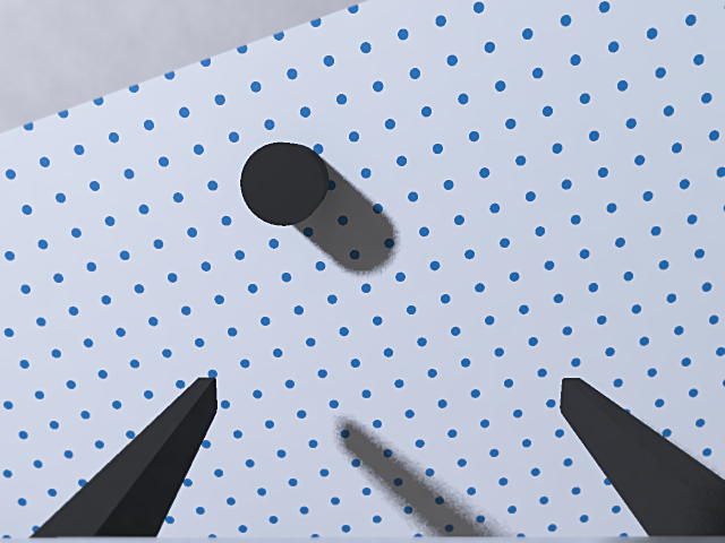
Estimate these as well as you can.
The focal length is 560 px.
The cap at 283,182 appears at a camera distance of 17 centimeters.
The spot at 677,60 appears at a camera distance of 18 centimeters.
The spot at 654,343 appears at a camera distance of 20 centimeters.
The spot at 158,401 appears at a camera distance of 21 centimeters.
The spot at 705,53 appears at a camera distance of 18 centimeters.
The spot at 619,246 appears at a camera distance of 20 centimeters.
